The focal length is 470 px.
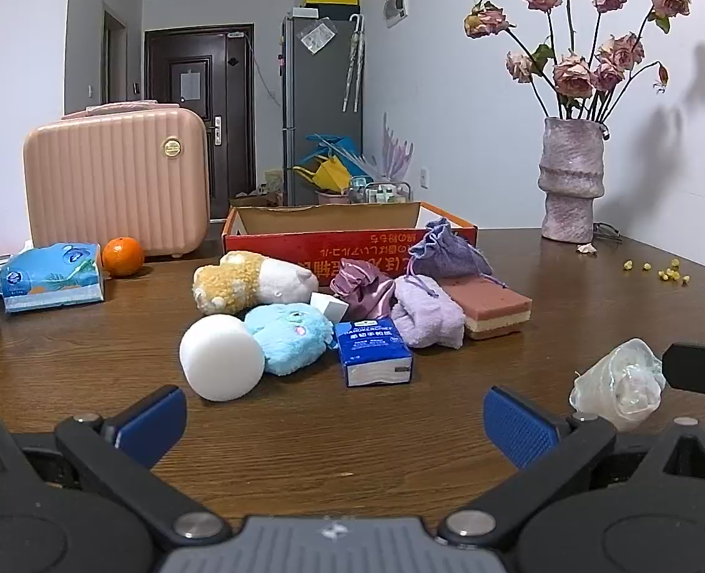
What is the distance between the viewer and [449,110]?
1.84 m

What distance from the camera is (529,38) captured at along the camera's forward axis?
47.65 inches

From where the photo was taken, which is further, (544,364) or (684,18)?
(684,18)

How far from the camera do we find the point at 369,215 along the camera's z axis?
2.626 ft

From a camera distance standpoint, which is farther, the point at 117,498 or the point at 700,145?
the point at 700,145

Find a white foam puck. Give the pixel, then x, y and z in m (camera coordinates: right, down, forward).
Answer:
[222,366], at (-0.093, 0.058, 0.323)

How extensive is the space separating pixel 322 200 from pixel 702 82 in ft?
8.67

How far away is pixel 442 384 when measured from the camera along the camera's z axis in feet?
1.20

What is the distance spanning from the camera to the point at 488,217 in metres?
1.62

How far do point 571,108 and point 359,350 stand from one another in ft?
2.30

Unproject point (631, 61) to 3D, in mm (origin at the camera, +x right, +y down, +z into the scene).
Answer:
(519, -408, 675)

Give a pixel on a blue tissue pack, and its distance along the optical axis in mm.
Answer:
[374,360], 357 mm

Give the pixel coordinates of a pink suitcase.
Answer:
(115, 179)

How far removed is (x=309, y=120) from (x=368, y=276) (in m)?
2.96

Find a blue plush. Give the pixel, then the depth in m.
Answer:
(291, 338), 0.371 m

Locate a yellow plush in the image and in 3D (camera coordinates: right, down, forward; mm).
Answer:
[240, 283], at (-118, -3, 481)

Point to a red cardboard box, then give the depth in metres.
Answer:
(340,235), 0.570 metres

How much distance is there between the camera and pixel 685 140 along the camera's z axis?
72.3cm

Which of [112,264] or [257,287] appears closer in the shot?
[257,287]

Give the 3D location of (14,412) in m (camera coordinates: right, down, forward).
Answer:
(-0.267, 0.103, 0.290)

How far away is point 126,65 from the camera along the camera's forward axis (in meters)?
3.65

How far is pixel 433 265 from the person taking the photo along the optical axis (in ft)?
1.64

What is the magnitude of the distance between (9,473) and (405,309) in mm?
389
